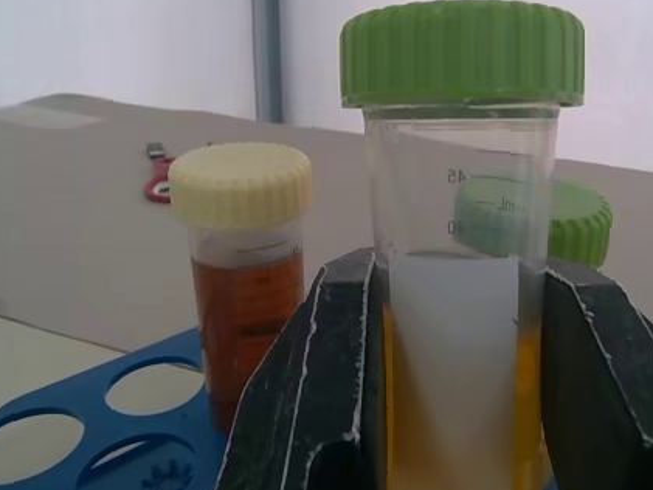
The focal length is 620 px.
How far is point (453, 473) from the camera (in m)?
0.09
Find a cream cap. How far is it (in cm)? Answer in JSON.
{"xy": [227, 186], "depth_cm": 13.9}
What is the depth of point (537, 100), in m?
0.07
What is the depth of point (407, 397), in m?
0.08
